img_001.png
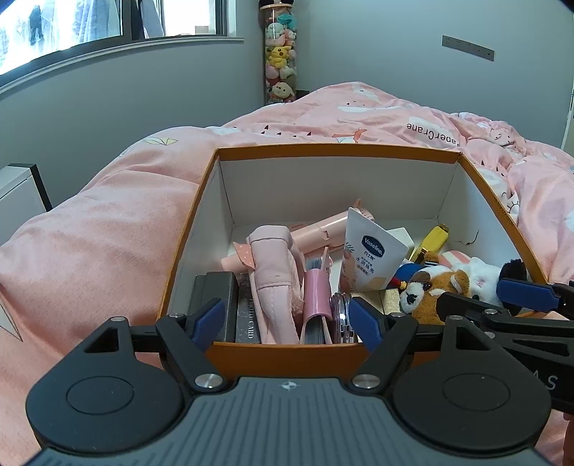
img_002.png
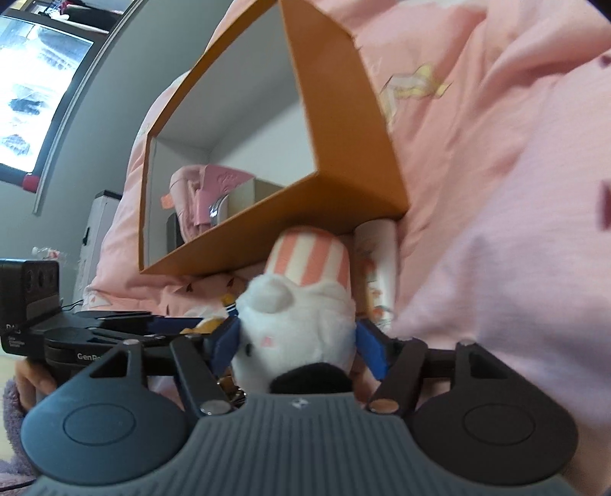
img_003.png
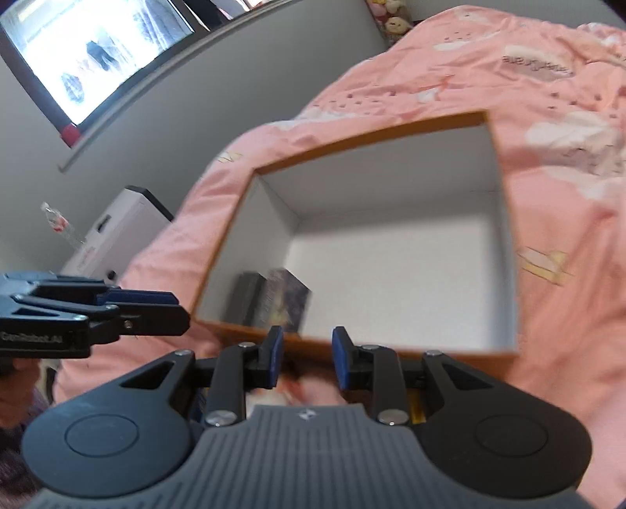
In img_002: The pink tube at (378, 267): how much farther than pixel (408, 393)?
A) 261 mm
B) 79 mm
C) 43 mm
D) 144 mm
D
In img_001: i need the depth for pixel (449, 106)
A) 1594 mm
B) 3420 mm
A
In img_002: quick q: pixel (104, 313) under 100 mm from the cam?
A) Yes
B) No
B
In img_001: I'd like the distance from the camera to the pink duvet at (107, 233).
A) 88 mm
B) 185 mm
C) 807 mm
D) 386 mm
B
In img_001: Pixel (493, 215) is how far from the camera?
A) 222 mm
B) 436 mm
A
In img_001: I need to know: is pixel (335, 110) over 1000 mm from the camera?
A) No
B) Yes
A
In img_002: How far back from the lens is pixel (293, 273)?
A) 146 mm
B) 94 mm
A
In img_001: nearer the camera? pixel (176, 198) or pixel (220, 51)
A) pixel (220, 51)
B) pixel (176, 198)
B
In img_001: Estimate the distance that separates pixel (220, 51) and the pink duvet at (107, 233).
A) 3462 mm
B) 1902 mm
B
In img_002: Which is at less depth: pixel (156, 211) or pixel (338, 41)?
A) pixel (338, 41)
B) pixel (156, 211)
A
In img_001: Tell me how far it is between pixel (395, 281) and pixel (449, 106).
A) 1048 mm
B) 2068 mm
B
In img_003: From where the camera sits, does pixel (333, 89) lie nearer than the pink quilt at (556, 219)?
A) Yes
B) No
B
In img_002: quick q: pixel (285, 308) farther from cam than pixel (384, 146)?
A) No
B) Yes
A
